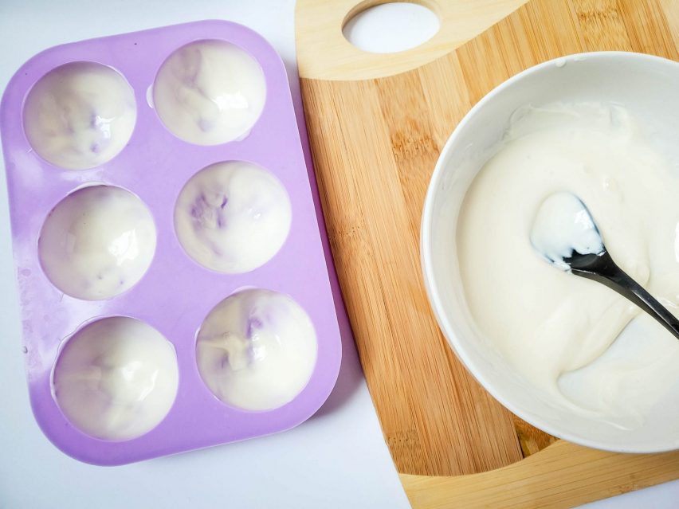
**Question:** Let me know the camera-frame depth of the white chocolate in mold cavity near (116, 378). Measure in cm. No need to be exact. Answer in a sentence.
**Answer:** The camera's distance to the white chocolate in mold cavity near (116, 378) comes out to 42 cm.

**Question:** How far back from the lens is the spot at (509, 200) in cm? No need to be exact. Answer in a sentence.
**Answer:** Looking through the camera, the spot at (509, 200) is about 39 cm away.

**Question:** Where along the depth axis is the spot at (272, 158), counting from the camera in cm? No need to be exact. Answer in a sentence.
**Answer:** Relative to the camera, the spot at (272, 158) sits at a depth of 40 cm.

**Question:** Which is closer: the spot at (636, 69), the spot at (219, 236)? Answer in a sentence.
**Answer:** Between the spot at (219, 236) and the spot at (636, 69), the nearer to the camera turns out to be the spot at (636, 69).

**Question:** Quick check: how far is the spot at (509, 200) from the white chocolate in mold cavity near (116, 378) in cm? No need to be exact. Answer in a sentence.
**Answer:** Measured point to point, the spot at (509, 200) and the white chocolate in mold cavity near (116, 378) are 24 cm apart.

